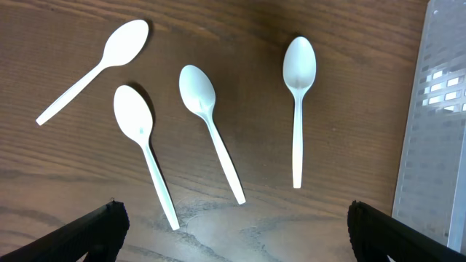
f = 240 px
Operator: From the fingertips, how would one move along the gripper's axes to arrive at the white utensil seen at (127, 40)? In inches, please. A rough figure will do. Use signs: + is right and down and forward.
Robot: -5, -2, +8
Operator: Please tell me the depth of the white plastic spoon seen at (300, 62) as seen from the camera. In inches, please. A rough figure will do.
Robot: 10
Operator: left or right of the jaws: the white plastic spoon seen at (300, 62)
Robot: right
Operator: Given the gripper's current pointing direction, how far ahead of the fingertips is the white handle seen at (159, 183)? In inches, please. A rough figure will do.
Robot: 6
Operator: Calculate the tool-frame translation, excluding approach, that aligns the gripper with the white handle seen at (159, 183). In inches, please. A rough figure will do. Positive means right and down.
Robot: -3, +4
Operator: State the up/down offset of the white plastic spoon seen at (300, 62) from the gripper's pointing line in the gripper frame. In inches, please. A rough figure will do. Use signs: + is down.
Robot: -1
